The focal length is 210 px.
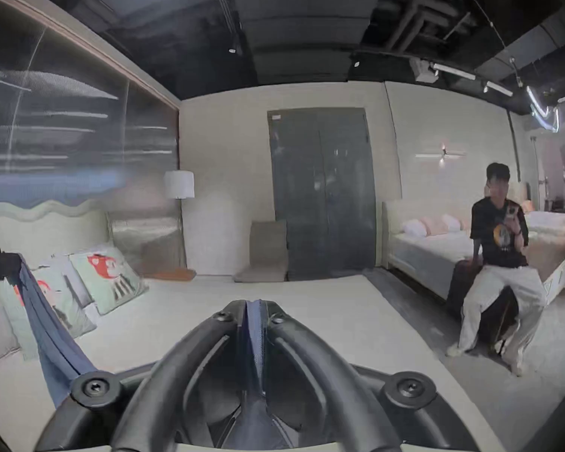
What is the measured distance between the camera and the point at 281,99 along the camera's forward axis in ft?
8.868

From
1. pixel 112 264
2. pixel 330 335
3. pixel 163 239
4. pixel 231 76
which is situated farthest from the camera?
pixel 231 76

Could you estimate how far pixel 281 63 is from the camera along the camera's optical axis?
7.196 feet

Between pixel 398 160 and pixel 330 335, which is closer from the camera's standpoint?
pixel 330 335

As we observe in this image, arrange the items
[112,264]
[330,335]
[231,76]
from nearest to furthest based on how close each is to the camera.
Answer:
[330,335] → [112,264] → [231,76]

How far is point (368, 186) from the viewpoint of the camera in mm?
2846

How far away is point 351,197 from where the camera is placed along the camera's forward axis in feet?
9.418

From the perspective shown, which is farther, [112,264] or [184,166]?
[184,166]

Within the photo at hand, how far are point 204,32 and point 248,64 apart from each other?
2.926ft

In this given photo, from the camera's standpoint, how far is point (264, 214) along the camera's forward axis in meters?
2.909

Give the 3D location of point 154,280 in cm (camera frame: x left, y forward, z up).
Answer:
(94.7, 137.7, -42.9)

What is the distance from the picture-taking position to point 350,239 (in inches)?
116.05

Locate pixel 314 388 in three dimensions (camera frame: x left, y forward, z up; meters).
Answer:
(-0.012, 0.056, -0.052)

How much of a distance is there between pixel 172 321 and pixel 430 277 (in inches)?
85.26

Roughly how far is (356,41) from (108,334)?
3.219 m

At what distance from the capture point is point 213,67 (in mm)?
2647

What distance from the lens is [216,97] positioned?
8.877 ft

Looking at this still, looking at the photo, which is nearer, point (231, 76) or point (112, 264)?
point (112, 264)

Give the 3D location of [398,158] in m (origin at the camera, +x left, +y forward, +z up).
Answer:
(-1.740, 2.757, 0.958)

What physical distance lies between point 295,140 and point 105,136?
2314 mm

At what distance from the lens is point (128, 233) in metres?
1.711

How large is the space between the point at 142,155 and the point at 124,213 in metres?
0.755

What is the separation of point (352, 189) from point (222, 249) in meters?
2.033
